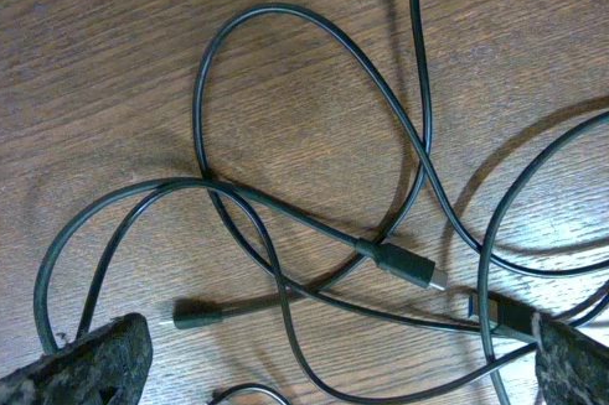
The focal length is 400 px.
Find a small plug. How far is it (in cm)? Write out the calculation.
Position in the image: (416, 268)
Opposite edges: (355, 244), (446, 281)
Span in pixels = sqrt((446 - 355)^2 + (281 - 244)^2) = 98 px
True span: about 4.6 cm
Distance = focal length * true span / span in pixels = 400 * 4.6 / 98 = 18.8 cm
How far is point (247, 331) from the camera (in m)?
0.197
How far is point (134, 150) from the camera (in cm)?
17.6
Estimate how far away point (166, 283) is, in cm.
19.2
